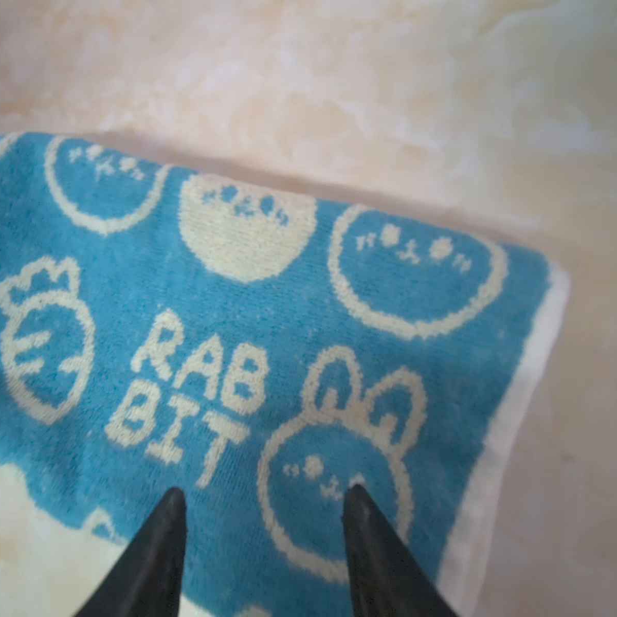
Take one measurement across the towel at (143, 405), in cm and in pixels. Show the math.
True size ≈ 12.5 cm
Edges: (108, 540), (205, 174)
Size in pixels = sqrt((205 - 108)^2 + (540 - 174)^2) = 379 px
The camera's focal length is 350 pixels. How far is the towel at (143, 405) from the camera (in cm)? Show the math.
Depth = focal length * true size / size in pixels = 350 * 12.5 / 379 = 11.5 cm
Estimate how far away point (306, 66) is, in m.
0.157
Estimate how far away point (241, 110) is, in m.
0.164
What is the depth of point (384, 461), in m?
0.105
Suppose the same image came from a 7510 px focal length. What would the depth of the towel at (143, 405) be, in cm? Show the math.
Depth = focal length * true size / size in pixels = 7510 * 12.5 / 379 = 247.7 cm
